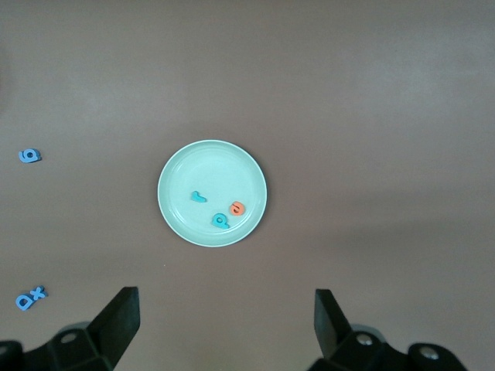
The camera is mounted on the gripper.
how wide would u say the blue plate is
[m] Leave out the unit.
0.198
What's the range from the camera to the blue plate? [m] Leave out the unit.
0.563
